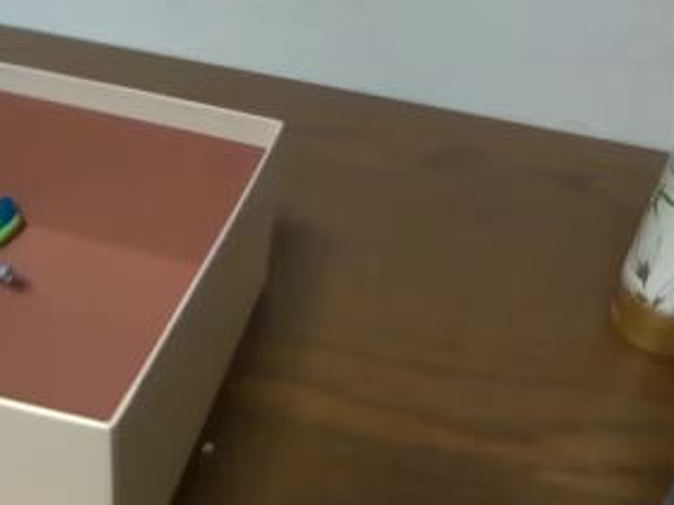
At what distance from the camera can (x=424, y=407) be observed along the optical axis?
1.126 feet

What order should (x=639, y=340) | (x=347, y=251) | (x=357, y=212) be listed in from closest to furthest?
(x=639, y=340), (x=347, y=251), (x=357, y=212)

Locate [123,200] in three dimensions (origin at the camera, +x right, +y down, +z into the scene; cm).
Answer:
(-10.5, -2.6, 37.9)

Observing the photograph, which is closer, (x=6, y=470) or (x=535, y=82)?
(x=6, y=470)

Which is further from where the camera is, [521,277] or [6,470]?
[521,277]

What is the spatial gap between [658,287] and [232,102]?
32.3 centimetres

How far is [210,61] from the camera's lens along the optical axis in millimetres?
611

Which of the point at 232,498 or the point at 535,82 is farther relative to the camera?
the point at 535,82

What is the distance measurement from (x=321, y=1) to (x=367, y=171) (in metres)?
0.151

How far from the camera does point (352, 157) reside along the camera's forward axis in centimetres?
51.9

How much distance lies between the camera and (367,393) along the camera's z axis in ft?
1.137

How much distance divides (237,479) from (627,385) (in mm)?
188

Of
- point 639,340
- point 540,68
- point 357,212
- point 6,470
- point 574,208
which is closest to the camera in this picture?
point 6,470

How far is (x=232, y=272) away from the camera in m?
0.304

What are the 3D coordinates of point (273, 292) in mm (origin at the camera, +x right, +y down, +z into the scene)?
(-32, 19, 394)

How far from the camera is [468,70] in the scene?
58.0cm

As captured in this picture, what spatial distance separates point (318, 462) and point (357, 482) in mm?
17

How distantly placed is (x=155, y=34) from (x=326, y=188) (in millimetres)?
228

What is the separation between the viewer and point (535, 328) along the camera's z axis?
1.306 feet

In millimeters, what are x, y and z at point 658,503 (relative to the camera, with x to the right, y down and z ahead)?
(126, 98, 318)

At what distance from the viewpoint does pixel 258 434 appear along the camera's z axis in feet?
1.049

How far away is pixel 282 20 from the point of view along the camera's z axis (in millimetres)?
581

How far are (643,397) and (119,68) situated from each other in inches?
16.88
